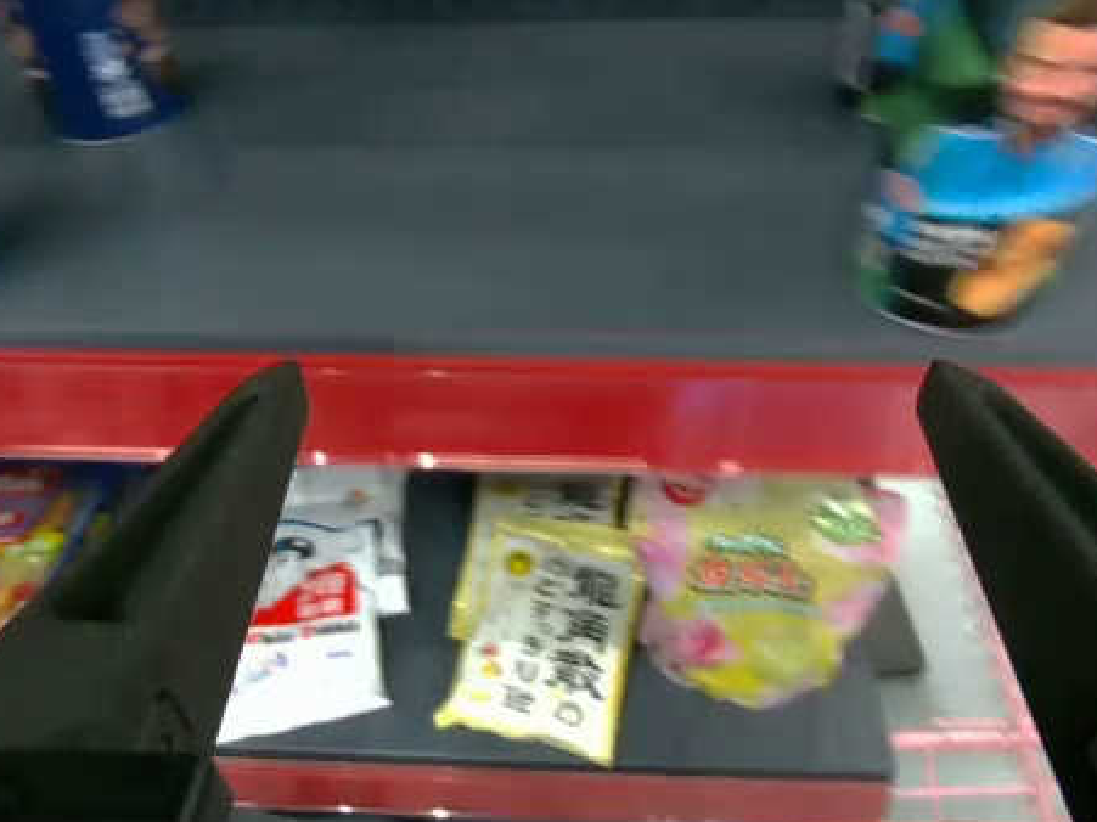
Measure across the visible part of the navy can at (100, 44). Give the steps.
Physical size ≈ 6.7 cm
Opposite edges: (22, 68), (162, 26)
Apparent size = √((162 − 22)² + (68 − 26)²) = 146 px
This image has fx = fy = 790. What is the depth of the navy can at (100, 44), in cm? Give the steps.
Distance from the camera = focal length × physical size ÷ apparent size = 790 × 6.7 ÷ 146 = 36.3 cm
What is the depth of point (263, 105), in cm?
41.6
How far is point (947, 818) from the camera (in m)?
0.999
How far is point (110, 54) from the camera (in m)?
0.367
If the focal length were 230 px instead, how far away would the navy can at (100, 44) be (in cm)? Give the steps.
Distance from the camera = focal length × physical size ÷ apparent size = 230 × 6.7 ÷ 146 = 10.6 cm
